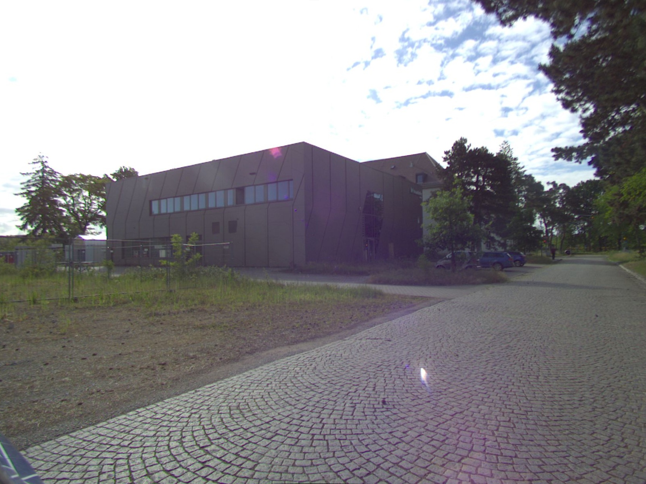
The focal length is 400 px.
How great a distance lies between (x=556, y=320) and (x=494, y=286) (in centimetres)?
920

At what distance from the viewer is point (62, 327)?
8088mm

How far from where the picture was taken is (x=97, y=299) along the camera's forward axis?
13.1m

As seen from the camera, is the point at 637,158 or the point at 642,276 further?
the point at 642,276

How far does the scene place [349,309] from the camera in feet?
35.9

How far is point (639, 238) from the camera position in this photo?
124 feet

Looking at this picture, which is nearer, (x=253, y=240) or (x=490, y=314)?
(x=490, y=314)

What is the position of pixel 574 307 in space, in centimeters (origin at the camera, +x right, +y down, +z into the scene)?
(652, 165, 1058)

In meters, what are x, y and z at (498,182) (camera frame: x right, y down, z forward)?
(24.85, -8.23, 57.58)

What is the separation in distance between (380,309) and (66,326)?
7.27 m

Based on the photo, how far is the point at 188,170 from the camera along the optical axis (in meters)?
40.2

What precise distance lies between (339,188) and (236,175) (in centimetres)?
942

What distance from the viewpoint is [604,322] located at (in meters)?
8.37

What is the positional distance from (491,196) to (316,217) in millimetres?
33883

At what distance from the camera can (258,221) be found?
1376 inches

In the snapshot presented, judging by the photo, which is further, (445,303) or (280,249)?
(280,249)

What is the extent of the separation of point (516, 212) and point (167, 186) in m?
47.3

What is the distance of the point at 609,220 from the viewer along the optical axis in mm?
42098

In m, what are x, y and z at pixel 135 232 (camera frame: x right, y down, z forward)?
(-21.12, -1.04, 44.96)

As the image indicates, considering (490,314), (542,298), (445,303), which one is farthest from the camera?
(542,298)

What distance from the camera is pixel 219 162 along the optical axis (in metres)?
37.7

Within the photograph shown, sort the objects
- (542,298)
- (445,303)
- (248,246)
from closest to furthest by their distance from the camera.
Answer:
(445,303) < (542,298) < (248,246)

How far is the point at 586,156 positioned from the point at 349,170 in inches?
759
